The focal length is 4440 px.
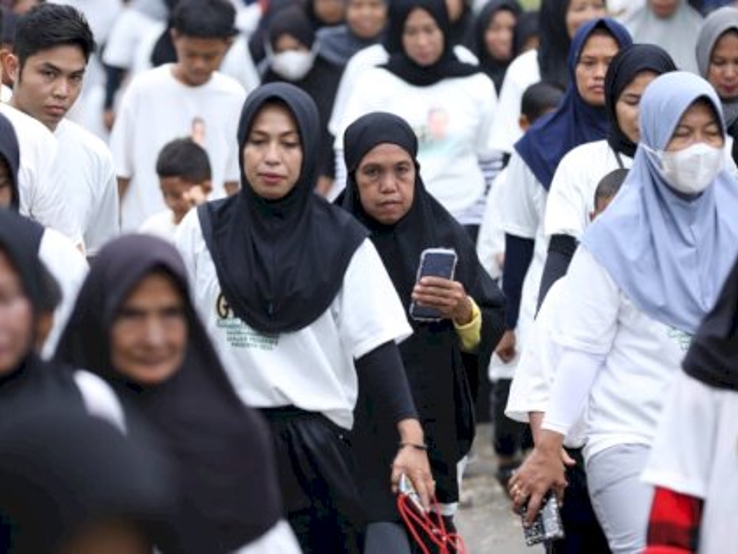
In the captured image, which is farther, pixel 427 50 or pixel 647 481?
pixel 427 50

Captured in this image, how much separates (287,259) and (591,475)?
107 centimetres

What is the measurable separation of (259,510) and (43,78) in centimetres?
596

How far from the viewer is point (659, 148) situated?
12.5 metres

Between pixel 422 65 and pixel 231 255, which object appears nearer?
pixel 231 255

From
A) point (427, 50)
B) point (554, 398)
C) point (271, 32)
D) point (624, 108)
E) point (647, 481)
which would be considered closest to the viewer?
point (647, 481)

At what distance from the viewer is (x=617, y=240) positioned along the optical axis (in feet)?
40.1

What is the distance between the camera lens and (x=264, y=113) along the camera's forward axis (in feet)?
42.0

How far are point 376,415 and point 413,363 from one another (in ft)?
3.66

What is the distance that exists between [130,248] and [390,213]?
4652 millimetres

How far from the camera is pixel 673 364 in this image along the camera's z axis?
39.8 ft

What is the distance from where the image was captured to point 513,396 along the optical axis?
12.9 meters

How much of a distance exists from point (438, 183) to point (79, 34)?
4443 millimetres

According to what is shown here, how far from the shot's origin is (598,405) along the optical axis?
12281mm

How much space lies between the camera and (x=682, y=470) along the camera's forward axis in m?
10.2

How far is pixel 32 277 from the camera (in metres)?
8.90

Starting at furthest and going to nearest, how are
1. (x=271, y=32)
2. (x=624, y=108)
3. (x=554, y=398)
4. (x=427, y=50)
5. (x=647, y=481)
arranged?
(x=271, y=32)
(x=427, y=50)
(x=624, y=108)
(x=554, y=398)
(x=647, y=481)

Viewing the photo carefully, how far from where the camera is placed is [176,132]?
1975 cm

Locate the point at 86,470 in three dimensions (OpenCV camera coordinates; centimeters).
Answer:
(-44, 30, 692)

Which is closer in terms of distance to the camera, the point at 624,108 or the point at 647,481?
the point at 647,481

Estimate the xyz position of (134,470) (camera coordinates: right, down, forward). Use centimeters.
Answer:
(-37, 31, 709)

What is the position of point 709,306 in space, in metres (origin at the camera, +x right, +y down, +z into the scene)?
(0.93, 0.08, 12.16)

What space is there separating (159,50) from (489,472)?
4.99m
